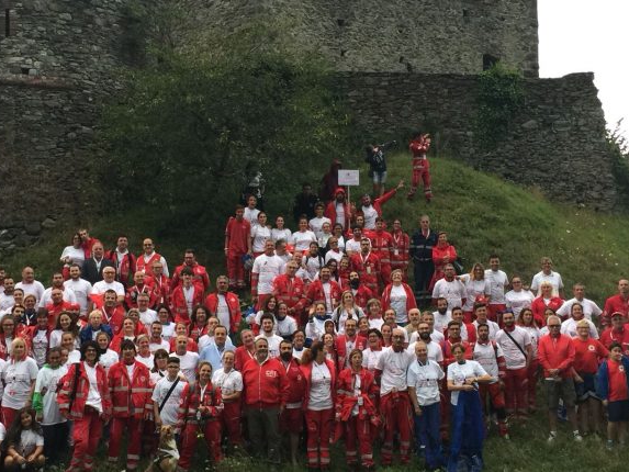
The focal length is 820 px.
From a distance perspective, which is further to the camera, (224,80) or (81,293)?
(224,80)

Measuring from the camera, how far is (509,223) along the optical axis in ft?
59.1

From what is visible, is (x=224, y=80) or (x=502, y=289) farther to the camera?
(x=224, y=80)

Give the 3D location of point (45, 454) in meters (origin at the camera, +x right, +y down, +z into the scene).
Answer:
(-3.40, 2.77, 10.27)

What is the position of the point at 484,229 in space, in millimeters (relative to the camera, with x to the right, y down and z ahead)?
(3568, -127, 17486)

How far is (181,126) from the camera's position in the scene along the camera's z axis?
643 inches

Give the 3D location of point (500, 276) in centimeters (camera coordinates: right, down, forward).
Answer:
(299, 65, 1345)

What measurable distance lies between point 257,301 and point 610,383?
5.60 meters

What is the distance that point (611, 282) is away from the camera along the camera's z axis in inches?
638

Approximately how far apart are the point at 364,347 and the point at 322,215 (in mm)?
4796

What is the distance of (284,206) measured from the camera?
16959mm

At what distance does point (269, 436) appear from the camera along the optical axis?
10492 mm

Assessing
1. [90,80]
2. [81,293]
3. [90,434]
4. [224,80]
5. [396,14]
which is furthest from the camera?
[396,14]

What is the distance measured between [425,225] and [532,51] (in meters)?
16.3

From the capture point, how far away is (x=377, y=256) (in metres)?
14.4

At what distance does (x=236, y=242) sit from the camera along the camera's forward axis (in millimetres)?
14996

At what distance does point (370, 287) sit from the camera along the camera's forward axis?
13825 millimetres

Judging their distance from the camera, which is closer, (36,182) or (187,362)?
(187,362)

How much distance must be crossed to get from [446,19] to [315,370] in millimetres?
18820

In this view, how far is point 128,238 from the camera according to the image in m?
17.6

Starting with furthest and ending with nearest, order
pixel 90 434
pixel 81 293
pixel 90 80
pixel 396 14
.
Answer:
pixel 396 14, pixel 90 80, pixel 81 293, pixel 90 434

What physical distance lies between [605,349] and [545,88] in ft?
40.6

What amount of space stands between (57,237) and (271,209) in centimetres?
497
